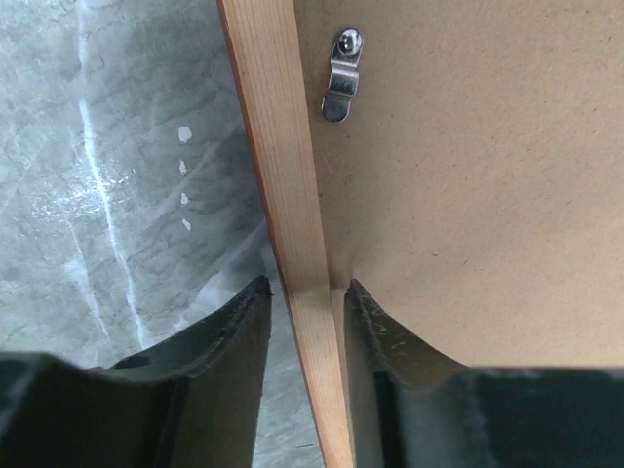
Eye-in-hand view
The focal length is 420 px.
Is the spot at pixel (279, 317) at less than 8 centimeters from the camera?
no
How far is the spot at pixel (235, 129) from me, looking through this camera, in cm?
roughly 11.8 centimeters
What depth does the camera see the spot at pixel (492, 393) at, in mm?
roughly 32 millimeters
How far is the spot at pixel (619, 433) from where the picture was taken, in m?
roughly 0.030 meters
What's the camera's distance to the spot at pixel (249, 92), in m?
roughly 0.102 meters
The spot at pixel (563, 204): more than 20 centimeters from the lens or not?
no
